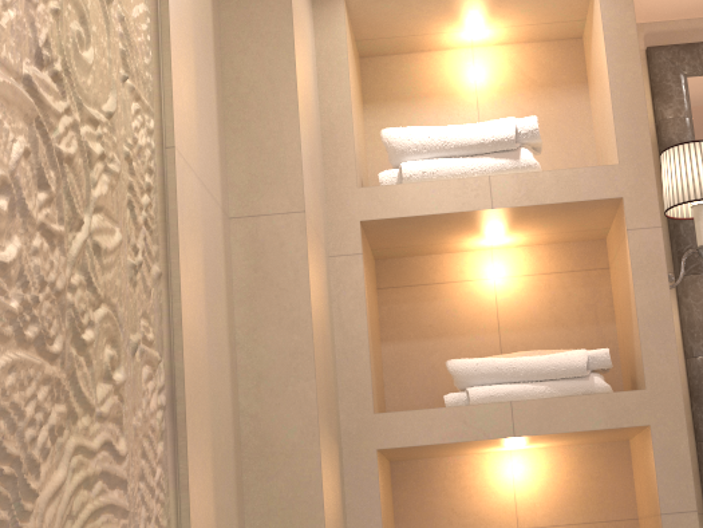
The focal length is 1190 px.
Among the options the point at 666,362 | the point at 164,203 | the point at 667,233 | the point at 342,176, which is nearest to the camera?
the point at 164,203

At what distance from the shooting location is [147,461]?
1722 mm

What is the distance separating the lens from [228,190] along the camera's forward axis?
2390mm

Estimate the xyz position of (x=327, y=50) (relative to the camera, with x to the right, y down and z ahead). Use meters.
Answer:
(-0.05, -0.50, 2.84)

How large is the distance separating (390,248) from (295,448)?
0.86 m

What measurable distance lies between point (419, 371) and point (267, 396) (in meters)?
0.80

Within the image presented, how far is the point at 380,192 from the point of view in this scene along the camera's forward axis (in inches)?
108

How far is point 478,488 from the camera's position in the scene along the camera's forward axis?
2.93 m

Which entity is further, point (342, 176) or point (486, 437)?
point (342, 176)

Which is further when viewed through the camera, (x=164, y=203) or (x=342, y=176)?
(x=342, y=176)

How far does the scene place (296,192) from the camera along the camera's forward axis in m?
2.37

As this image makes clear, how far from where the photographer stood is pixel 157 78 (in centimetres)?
198

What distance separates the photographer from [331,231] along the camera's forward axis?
2.73 metres

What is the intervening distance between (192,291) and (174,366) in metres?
0.16

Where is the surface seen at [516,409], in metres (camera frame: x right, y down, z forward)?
(0.36, 0.32, 2.59)

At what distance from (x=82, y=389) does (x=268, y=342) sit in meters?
0.86

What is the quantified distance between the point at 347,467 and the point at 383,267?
66 cm

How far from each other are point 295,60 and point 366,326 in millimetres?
615

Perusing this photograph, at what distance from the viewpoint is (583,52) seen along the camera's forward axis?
10.4 feet

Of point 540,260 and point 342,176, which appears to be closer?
point 342,176

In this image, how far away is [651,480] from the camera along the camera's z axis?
260cm

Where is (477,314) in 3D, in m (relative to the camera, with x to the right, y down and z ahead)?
(0.32, 0.13, 3.03)

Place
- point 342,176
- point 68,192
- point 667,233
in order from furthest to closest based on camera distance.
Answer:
1. point 667,233
2. point 342,176
3. point 68,192
